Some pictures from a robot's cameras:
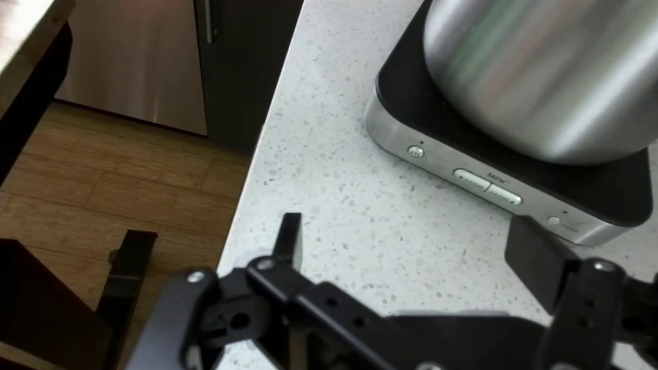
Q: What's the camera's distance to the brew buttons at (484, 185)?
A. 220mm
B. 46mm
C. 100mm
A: A.
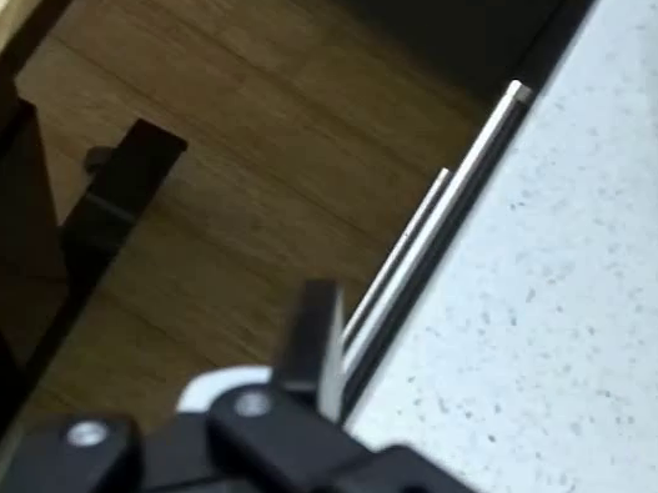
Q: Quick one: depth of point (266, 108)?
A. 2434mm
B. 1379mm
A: B.
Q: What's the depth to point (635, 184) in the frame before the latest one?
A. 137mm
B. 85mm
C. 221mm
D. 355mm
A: C.
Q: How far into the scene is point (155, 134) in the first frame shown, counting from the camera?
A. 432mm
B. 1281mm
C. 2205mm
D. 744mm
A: B.
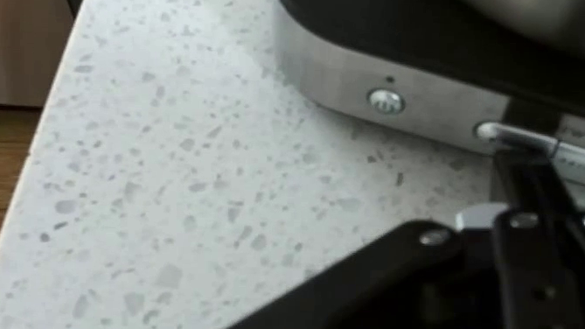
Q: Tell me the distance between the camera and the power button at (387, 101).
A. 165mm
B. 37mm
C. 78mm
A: A.
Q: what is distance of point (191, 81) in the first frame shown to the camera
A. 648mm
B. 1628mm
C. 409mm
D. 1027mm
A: D.
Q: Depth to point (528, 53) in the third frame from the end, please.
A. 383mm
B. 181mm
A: B.
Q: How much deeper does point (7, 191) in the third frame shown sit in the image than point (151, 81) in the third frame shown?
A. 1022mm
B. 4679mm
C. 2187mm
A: A.
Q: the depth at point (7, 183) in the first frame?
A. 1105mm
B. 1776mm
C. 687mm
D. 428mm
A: A.
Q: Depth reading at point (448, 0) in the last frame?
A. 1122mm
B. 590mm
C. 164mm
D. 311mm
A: C.
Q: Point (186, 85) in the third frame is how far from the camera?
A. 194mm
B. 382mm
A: A.
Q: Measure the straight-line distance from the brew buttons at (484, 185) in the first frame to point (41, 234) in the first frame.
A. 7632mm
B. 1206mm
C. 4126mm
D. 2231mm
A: B.
